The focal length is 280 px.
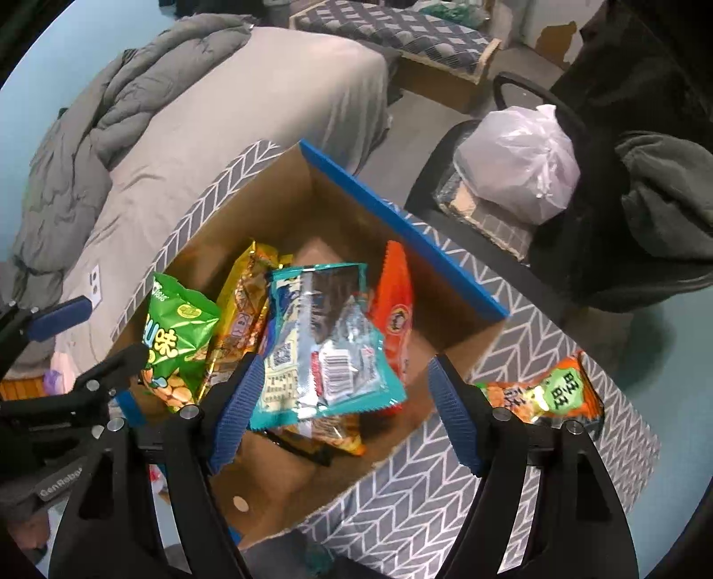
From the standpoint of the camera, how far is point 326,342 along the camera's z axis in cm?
17.4

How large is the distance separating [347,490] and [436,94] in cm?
160.7

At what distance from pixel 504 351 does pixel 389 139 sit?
3.875 feet

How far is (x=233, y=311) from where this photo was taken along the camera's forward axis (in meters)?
0.24

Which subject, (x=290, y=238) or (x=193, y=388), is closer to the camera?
(x=193, y=388)

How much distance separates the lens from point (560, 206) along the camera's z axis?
0.42 m

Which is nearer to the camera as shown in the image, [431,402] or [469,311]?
[431,402]

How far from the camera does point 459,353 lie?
21.1 cm

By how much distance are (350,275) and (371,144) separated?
108.3cm

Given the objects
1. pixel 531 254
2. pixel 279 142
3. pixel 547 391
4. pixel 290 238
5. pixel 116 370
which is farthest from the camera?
pixel 279 142

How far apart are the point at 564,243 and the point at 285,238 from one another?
2.062ft

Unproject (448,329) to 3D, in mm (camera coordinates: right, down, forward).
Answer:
(106, 41, 266)

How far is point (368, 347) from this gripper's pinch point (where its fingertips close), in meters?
0.04

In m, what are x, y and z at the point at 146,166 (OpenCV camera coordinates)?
(-0.705, -0.436, 0.717)

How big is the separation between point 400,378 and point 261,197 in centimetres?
20.1

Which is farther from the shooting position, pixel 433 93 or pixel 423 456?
pixel 433 93

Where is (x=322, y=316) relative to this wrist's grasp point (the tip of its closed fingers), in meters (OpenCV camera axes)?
(-0.017, -0.018, 0.061)

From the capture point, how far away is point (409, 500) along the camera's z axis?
244 millimetres

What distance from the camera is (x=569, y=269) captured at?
490 mm

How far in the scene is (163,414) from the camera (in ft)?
0.77

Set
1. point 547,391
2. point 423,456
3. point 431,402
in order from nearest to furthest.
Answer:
1. point 431,402
2. point 547,391
3. point 423,456

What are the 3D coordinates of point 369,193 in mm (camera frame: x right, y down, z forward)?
(18, -73, 200)

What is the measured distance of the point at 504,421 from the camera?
7.0cm

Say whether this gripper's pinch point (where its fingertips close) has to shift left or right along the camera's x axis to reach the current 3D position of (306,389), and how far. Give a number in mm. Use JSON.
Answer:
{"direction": "left", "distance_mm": 24}

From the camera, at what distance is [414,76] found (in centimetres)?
108.5

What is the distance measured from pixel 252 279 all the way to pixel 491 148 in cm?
47.6

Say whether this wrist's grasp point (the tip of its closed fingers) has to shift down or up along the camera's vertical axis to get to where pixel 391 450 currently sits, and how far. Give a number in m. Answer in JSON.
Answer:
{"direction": "down", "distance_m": 0.070}
